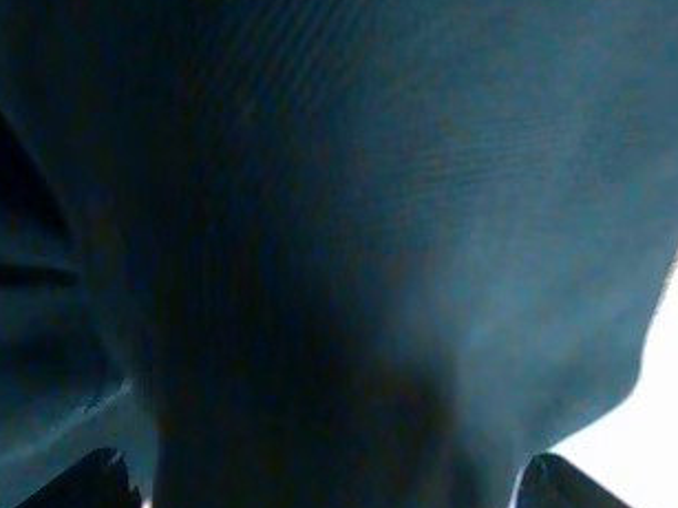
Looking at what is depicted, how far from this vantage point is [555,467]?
87mm

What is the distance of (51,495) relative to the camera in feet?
0.253

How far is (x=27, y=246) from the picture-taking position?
0.123m

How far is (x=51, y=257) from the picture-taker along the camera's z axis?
0.126 metres

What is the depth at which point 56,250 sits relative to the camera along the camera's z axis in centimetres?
12.6

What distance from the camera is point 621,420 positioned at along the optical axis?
233 millimetres

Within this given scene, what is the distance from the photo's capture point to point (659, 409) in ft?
0.791

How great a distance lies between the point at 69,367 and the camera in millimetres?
132
